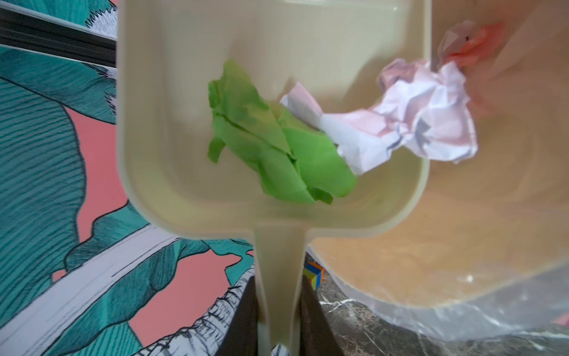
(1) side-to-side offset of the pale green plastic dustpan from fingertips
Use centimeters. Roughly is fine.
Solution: 2 centimetres right.
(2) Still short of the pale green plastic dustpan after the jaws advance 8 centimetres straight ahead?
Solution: Nope.
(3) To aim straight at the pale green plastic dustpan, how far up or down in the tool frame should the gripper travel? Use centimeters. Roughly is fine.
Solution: 9 centimetres up.
